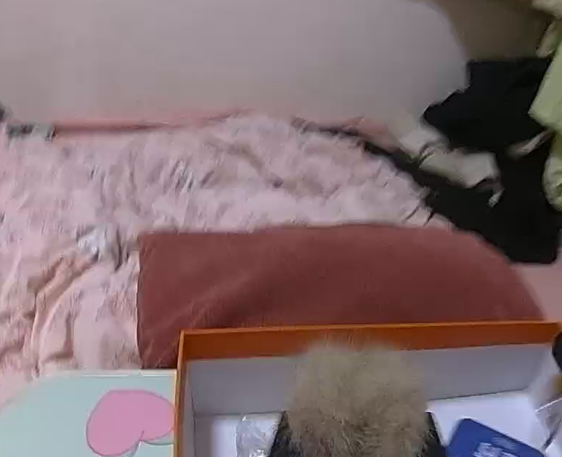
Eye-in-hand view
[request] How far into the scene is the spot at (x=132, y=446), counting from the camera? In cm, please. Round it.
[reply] Somewhere near 23 centimetres.
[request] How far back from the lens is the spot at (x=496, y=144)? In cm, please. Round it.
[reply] 114 centimetres or so.
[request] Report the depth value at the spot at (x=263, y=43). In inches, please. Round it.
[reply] Roughly 47 inches from the viewpoint.
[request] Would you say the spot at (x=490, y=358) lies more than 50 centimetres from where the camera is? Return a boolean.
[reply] False
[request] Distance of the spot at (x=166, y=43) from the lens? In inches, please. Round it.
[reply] About 46 inches.
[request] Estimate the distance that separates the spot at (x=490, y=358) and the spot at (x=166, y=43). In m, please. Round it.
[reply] Just about 1.18 metres.
